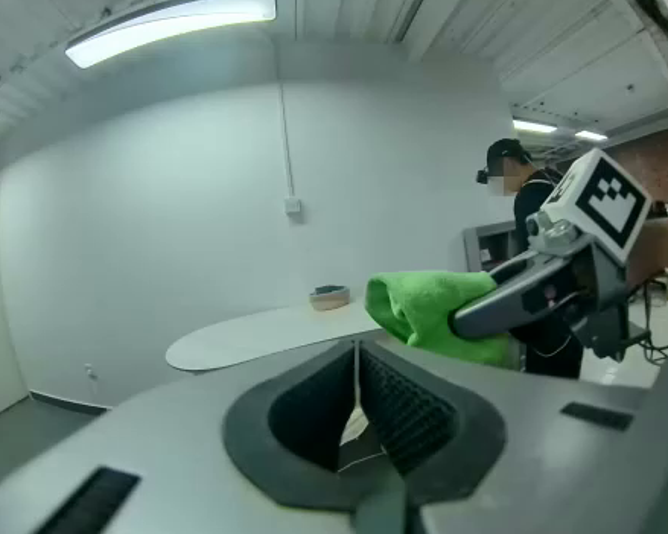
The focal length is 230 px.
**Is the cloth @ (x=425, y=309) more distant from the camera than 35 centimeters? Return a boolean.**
false

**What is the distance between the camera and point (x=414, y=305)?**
~18.1 centimeters

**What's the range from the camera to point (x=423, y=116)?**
~134.2 centimeters

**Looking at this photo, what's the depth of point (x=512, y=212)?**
~149.8 centimeters

